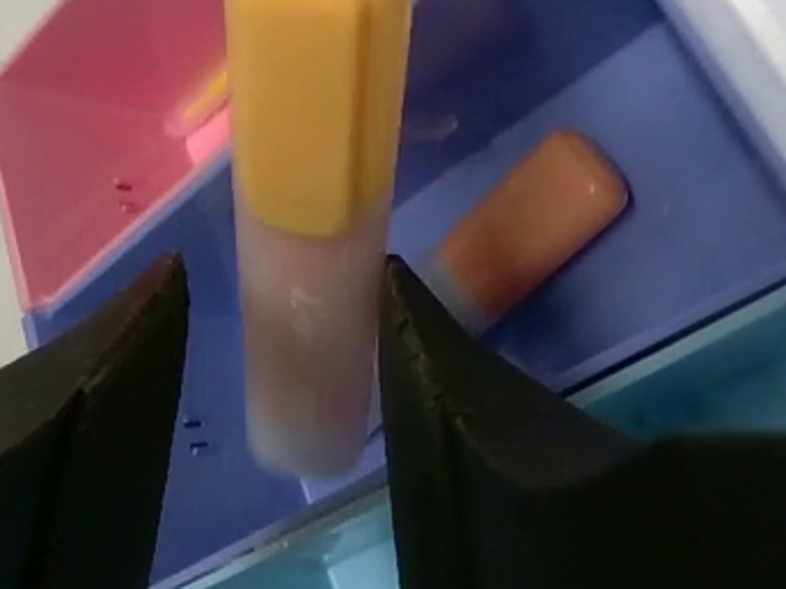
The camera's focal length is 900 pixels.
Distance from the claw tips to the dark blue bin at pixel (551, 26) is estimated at 0.081 m.
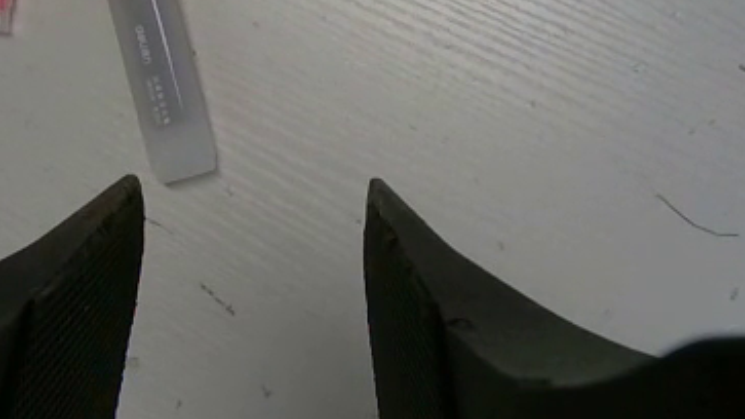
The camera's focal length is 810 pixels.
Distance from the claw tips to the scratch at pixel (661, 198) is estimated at 0.176 m.
